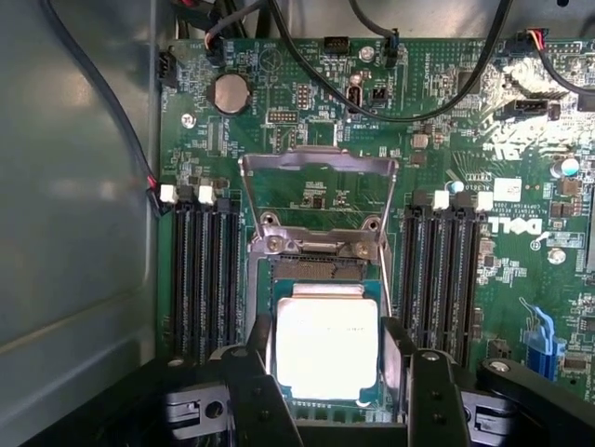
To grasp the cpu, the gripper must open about 40 mm.
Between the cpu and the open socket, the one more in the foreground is the cpu.
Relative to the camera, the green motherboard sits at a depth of 197 mm.
